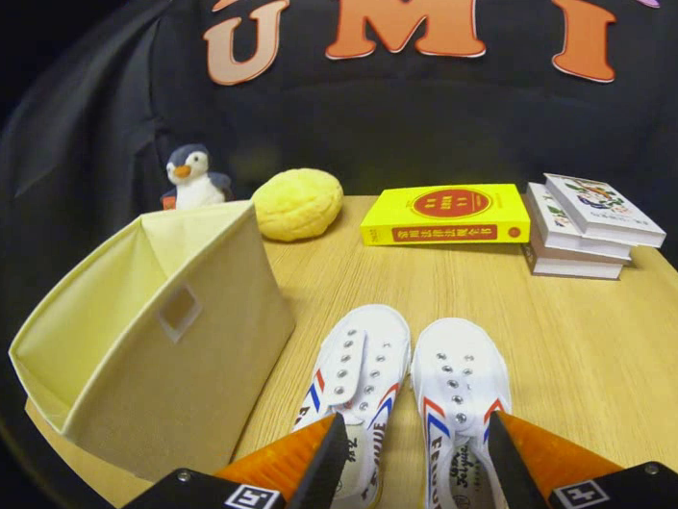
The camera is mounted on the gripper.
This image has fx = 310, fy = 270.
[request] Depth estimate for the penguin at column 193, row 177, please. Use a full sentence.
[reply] As far as I can tell, the penguin at column 193, row 177 is 573 mm from the camera.
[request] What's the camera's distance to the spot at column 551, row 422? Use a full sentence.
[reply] Along the camera's viewing axis, the spot at column 551, row 422 is 181 mm out.
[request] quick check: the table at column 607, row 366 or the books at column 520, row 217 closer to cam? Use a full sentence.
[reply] Checking the table at column 607, row 366 against the books at column 520, row 217, the one with less depth is the table.
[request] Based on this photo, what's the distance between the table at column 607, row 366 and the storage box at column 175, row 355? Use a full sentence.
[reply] The table at column 607, row 366 and the storage box at column 175, row 355 sit about 382 mm from each other.
